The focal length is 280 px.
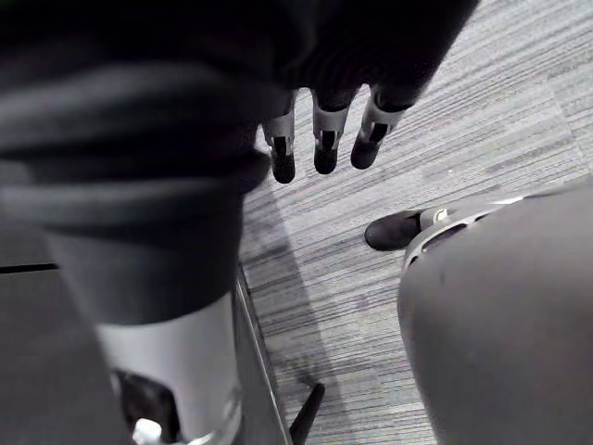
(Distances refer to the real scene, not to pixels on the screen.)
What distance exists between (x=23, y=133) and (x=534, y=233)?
6.25 inches

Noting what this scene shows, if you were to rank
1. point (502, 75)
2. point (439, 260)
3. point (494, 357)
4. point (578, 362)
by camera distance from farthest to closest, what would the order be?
point (502, 75)
point (439, 260)
point (494, 357)
point (578, 362)

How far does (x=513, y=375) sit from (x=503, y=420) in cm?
1.6

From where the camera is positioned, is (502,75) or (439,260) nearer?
(439,260)

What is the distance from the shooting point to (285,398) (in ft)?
2.257

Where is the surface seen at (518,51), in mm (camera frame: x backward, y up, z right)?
(-523, 344, 436)

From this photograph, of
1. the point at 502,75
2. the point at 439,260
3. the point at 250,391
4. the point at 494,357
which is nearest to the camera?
the point at 494,357

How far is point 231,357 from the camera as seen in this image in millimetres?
81

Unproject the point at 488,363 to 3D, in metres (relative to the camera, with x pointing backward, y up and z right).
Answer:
(-0.102, -0.047, 0.073)

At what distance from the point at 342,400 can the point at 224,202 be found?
71.2cm

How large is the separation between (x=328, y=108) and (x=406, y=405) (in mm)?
674

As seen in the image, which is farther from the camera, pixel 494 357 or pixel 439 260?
pixel 439 260

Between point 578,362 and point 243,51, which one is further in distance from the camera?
point 578,362

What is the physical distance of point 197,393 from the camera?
7.3 cm

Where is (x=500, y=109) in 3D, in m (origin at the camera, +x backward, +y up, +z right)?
(-0.539, 0.238, 0.411)

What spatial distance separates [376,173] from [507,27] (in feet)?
1.165

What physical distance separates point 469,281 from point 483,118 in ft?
1.893

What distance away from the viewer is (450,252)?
152 mm

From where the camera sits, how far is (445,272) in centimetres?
14.5

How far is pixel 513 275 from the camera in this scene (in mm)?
107

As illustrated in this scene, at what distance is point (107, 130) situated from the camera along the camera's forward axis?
0.151 feet

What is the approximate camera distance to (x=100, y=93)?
0.043m

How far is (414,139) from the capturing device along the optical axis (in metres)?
0.591
